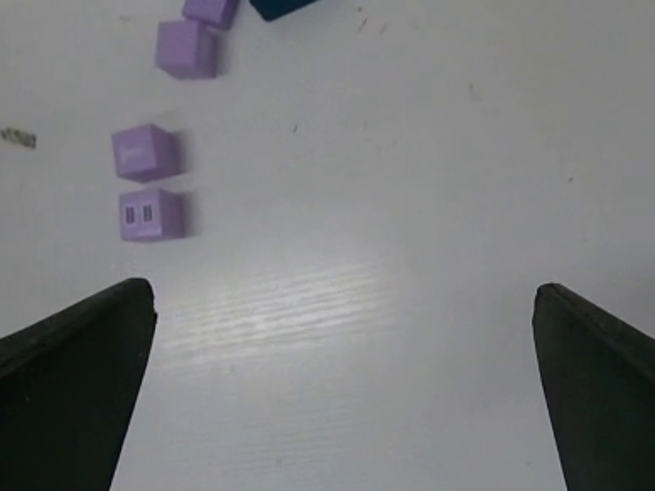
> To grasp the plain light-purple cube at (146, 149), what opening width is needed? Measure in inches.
The real width of the plain light-purple cube at (146, 149) is roughly 1.7 inches.
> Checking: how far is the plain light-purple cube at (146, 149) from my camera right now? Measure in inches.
The plain light-purple cube at (146, 149) is at a depth of 16.5 inches.
